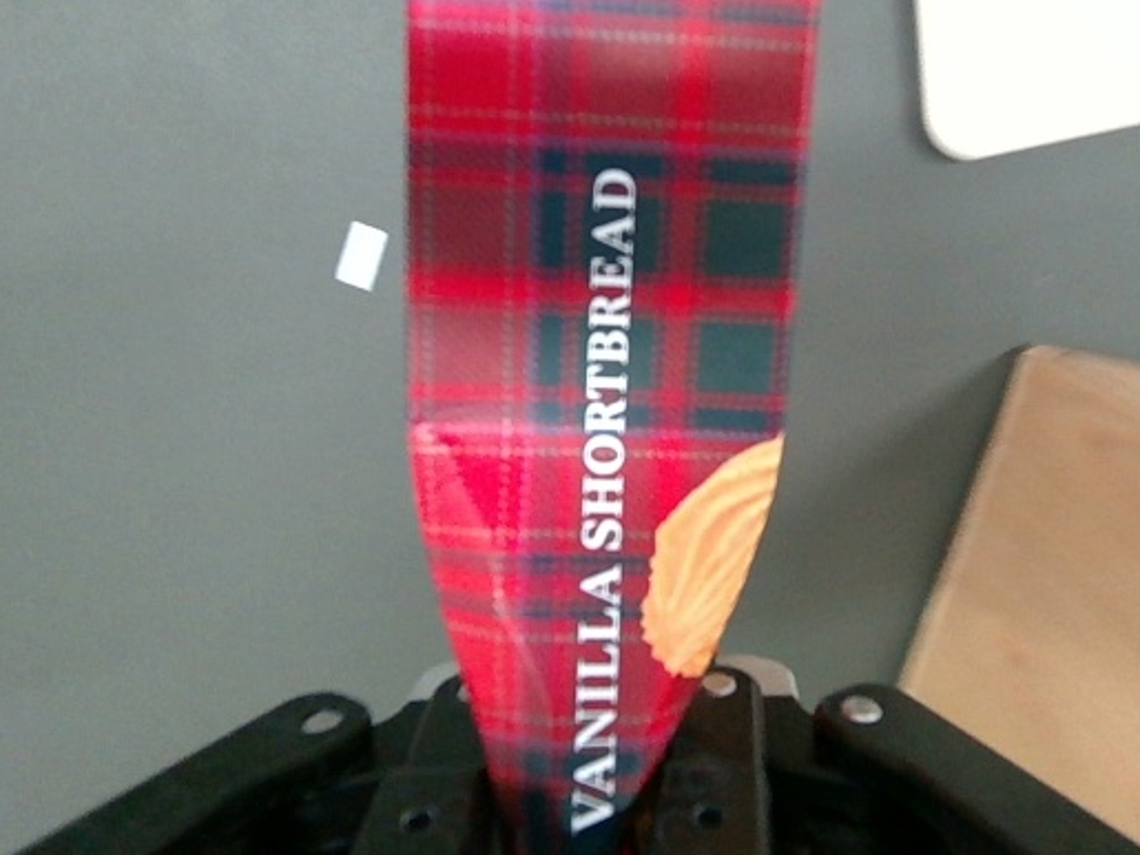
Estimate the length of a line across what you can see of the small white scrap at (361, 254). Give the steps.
Actual size ≈ 3.6 cm
Opposite edges: (353, 284), (370, 227)
Size in the image = √((370 − 353)² + (284 − 227)²) = 59 px
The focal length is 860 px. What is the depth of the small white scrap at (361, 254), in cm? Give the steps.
Depth = focal length × actual size ÷ size in the image = 860 × 3.6 ÷ 59 = 52.5 cm
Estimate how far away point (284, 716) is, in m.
0.107
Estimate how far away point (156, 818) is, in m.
0.091
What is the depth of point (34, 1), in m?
0.434
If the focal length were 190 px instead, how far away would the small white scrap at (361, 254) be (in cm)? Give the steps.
Depth = focal length × actual size ÷ size in the image = 190 × 3.6 ÷ 59 = 11.6 cm
